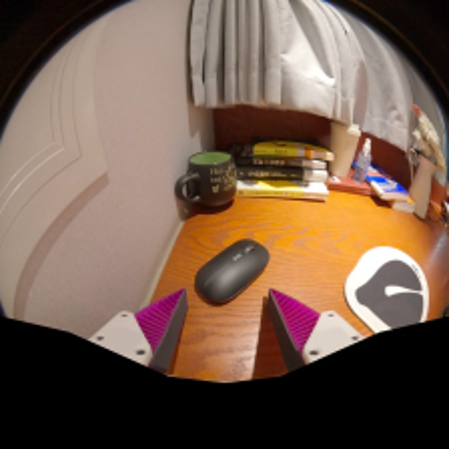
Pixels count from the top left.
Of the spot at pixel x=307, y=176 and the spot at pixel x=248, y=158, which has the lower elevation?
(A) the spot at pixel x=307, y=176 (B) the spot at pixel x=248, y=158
A
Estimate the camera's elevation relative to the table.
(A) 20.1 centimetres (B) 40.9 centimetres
A
